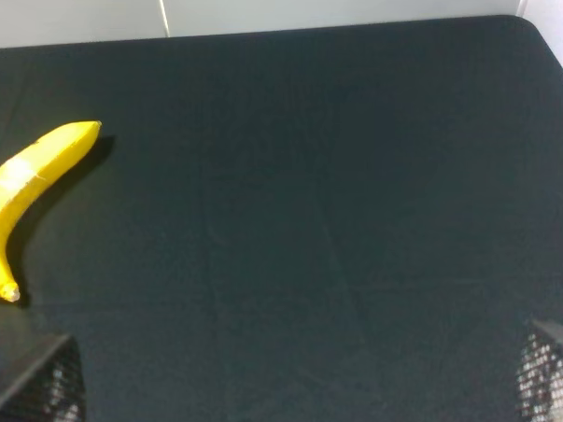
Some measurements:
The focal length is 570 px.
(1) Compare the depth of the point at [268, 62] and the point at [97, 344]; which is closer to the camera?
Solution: the point at [97, 344]
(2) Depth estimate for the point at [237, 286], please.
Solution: ~45.2 cm
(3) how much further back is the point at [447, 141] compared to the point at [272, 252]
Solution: ~9.2 cm
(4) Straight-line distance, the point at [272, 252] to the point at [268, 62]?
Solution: ~27.7 cm
